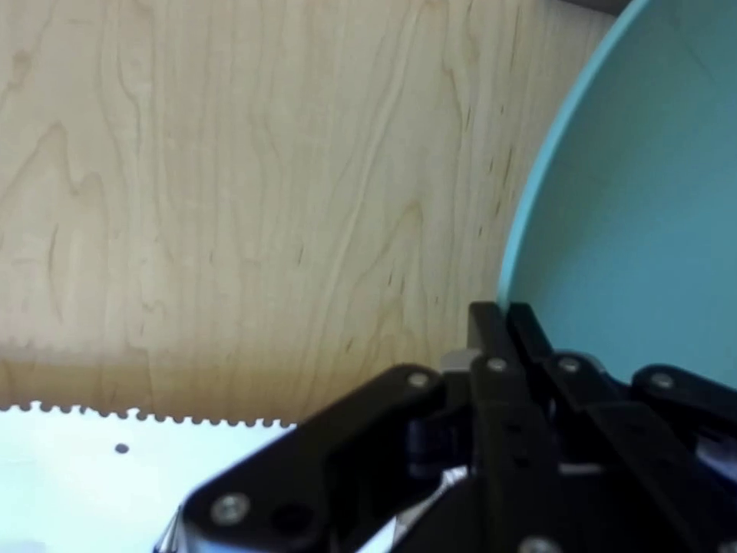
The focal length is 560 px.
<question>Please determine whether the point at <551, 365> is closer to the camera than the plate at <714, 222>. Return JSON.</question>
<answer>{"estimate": true}</answer>
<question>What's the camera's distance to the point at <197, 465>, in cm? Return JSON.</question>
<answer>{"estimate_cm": 26.9}</answer>
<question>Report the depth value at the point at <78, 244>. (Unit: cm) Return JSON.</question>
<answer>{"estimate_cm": 25.7}</answer>
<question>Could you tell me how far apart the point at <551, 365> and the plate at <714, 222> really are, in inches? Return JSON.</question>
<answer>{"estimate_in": 4.1}</answer>
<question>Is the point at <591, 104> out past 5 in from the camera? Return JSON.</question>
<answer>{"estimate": true}</answer>
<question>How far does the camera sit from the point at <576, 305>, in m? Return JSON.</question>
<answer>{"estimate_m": 0.184}</answer>
